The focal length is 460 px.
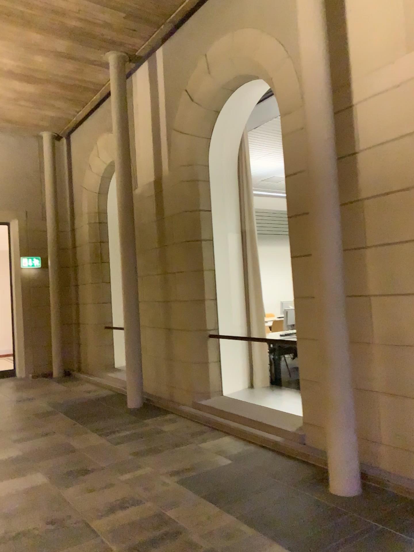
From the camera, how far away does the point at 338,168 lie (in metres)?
3.83

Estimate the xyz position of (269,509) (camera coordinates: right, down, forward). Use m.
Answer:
(0.42, 1.58, 3.03)

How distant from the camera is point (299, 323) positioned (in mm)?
4266

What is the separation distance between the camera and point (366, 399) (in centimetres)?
372

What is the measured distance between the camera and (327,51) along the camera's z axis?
3.35 metres

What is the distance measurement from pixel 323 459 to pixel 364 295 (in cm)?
133

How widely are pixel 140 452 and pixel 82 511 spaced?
109 cm

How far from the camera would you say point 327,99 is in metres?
3.31

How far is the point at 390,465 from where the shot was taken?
355 centimetres

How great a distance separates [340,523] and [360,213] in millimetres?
2239

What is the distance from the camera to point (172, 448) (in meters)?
4.30

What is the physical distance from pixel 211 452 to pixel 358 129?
3045 mm

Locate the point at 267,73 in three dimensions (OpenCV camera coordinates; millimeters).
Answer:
(628, -2016, 4707)

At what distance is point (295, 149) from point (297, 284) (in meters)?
1.26

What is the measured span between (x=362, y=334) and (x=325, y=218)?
1.10 metres

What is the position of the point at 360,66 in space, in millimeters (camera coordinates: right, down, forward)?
(1235, -1629, 3682)

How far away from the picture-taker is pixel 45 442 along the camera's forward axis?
4.66 meters

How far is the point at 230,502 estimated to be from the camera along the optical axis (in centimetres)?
315
